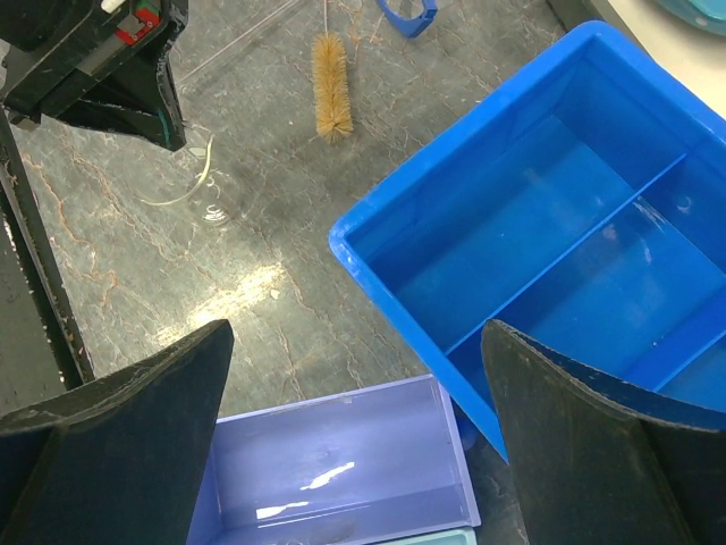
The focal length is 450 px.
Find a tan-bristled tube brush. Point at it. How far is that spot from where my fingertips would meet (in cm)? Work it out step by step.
Where the fingertips would meet: pixel (355, 335), depth ≈ 14.9 cm
Tan-bristled tube brush: pixel (334, 122), depth ≈ 31.8 cm
Ahead = object depth - fingertip depth = 31.8 - 14.9 = 16.9 cm
Right of the fingertips ≈ -1.7 cm
Down from the fingertips ≈ -12.9 cm
Total distance = √(ahead² + right² + down²) = √(16.9² + (-1.7)² + (-12.9)²) = 21.3 cm
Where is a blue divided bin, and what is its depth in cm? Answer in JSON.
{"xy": [563, 215], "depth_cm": 30.5}
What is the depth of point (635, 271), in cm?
29.1
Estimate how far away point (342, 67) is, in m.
0.334
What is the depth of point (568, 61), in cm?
24.9
